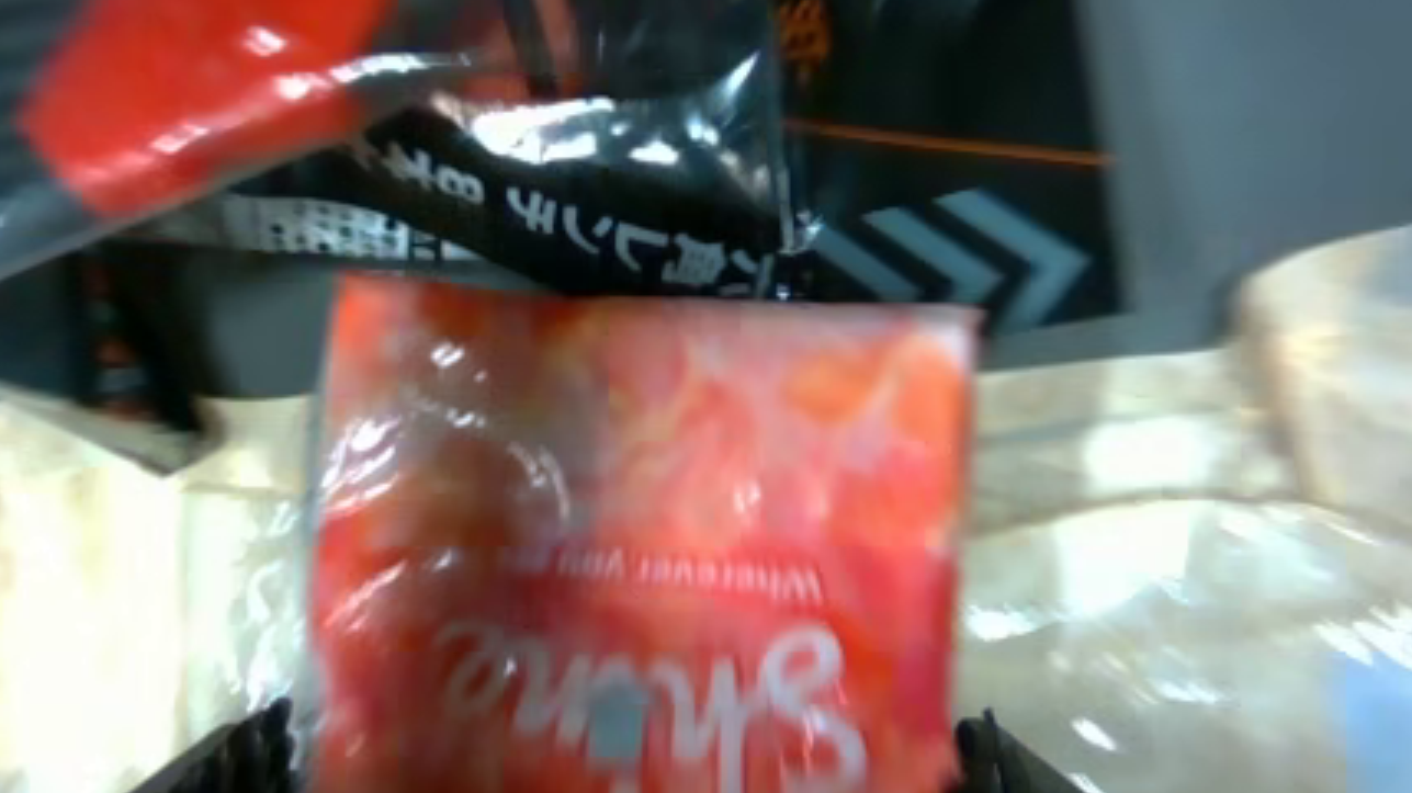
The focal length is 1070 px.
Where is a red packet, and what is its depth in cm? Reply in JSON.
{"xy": [633, 765], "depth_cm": 7.8}
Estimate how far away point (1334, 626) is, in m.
0.096
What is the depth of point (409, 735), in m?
0.079
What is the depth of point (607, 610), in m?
0.080
